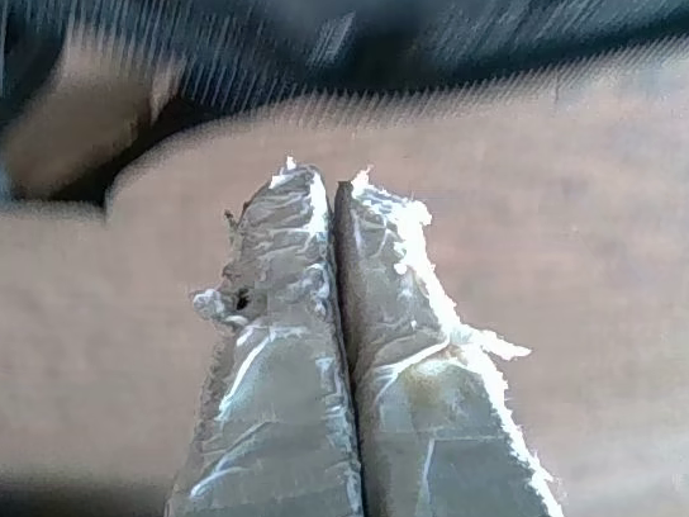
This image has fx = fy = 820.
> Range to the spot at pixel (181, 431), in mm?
I'd say 471 millimeters.
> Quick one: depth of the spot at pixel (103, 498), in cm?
50.4 centimeters.
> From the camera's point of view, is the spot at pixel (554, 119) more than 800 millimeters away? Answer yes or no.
no
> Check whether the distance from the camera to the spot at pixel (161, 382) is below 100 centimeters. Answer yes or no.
yes
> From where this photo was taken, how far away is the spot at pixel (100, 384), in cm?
42.7 centimeters from the camera.
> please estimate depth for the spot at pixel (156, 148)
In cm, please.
I'd estimate 31.8 centimeters.
